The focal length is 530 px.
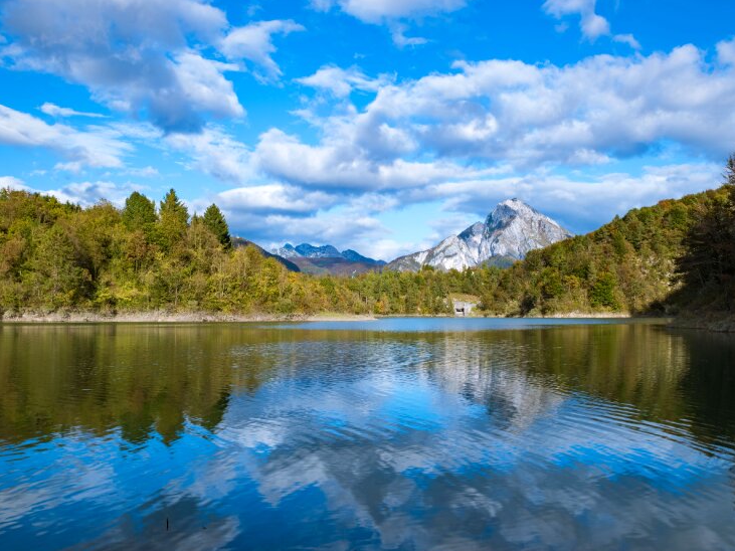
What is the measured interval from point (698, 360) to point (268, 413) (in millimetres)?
27217

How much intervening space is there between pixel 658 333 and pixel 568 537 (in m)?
62.3

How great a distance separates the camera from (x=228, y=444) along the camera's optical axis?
568 inches

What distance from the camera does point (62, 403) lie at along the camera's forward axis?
19.7 metres

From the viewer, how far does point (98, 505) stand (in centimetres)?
1018

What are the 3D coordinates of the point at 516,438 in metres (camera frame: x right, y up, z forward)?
(4.18, -4.58, 14.74)

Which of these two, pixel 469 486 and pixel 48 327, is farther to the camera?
pixel 48 327

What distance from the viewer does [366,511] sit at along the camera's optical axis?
9.73 meters

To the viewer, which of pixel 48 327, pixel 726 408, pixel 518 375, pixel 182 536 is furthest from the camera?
pixel 48 327

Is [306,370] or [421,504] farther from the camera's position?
[306,370]

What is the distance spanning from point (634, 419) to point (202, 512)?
13.4 metres

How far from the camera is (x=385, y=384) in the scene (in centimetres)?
2491

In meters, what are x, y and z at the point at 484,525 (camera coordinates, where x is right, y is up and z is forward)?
(1.97, -4.21, 8.91)

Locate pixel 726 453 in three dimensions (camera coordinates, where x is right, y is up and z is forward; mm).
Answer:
(8828, -4394, 12634)

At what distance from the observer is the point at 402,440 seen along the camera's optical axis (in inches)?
585

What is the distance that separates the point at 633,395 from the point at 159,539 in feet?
61.1

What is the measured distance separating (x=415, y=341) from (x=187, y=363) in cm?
2762

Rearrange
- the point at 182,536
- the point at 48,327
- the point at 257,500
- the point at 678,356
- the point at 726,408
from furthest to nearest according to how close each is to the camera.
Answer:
the point at 48,327, the point at 678,356, the point at 726,408, the point at 257,500, the point at 182,536

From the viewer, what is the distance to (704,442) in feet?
44.9

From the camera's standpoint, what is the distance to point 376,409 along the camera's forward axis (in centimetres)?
1908

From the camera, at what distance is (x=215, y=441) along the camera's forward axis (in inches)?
579

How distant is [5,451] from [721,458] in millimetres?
17326

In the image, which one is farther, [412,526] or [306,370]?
[306,370]
